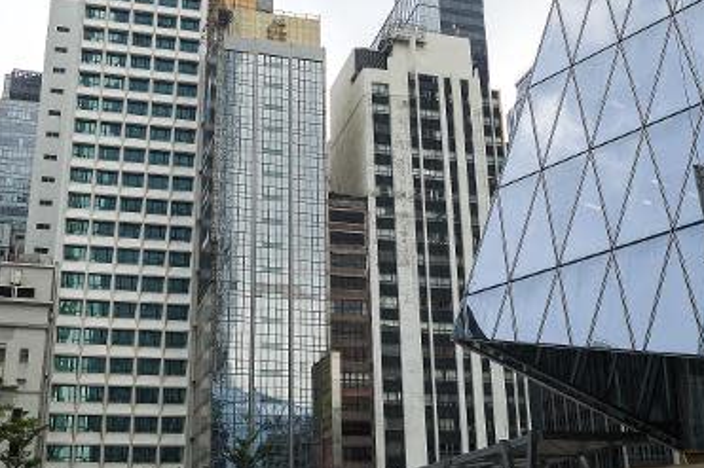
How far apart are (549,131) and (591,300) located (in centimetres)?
713

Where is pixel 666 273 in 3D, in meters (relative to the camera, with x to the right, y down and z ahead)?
(7.91, 0.99, 22.34)

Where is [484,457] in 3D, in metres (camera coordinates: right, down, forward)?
(4.69, 7.87, 31.67)

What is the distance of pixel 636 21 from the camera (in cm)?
2743

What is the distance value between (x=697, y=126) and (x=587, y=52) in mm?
6676

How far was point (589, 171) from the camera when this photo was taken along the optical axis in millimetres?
26541

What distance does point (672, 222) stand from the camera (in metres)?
22.8

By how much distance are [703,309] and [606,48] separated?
34.7 ft

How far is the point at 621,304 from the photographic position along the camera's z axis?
23237mm

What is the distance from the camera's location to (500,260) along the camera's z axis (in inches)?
1136

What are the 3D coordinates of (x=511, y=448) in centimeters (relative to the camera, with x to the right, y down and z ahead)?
(517, 692, 2904)

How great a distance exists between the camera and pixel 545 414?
201 ft

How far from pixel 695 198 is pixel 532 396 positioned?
37492 mm

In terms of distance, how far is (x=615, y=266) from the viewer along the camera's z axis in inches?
946

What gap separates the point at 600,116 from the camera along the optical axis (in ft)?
88.8

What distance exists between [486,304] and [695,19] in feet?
34.5

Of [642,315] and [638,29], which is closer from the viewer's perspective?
[642,315]

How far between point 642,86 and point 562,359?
29.2ft

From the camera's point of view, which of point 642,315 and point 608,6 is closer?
point 642,315

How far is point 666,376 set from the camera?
2756cm
